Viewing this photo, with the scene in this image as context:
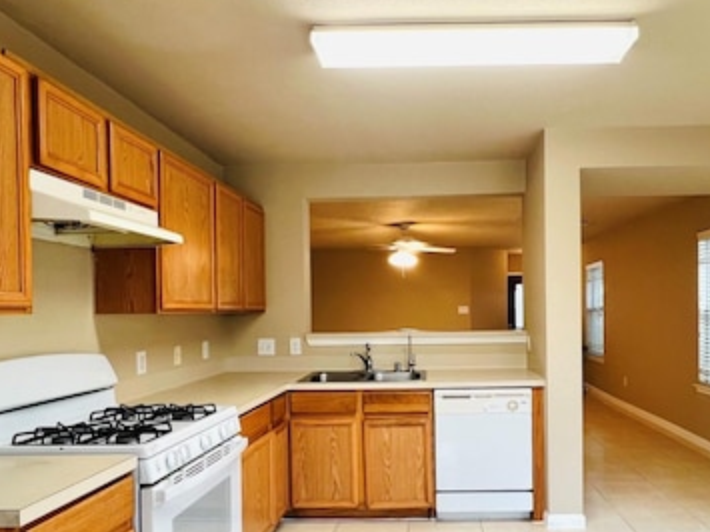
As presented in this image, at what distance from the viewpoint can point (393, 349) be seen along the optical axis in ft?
13.9

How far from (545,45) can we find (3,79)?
1.82 metres

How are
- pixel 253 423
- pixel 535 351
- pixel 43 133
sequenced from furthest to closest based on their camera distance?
1. pixel 535 351
2. pixel 253 423
3. pixel 43 133

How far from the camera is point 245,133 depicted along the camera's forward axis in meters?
3.69

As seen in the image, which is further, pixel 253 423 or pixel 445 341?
pixel 445 341

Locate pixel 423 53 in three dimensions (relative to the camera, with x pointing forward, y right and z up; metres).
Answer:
(2.35, 0.28, 0.82)

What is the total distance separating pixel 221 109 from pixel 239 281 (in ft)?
3.43

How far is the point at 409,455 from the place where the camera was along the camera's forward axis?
3492 mm

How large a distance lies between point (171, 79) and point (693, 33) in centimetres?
227

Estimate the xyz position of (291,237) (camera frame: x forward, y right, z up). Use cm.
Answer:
(436, -44, 19)

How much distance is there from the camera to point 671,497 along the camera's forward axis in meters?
3.66

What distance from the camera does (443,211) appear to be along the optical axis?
615 cm

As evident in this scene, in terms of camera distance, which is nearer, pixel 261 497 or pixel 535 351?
pixel 261 497

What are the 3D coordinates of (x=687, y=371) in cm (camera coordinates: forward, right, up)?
(531, 329, -104)

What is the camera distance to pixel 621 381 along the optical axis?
710cm

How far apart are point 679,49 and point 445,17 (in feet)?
3.36

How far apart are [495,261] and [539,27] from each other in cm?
762

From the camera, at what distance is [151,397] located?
10.5 feet

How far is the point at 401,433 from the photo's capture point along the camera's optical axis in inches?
139

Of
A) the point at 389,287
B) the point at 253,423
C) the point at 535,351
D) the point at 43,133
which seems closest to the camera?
the point at 43,133

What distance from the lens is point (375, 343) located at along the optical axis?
4.24 metres

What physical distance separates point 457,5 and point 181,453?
183 centimetres

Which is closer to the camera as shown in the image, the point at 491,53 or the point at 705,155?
the point at 491,53
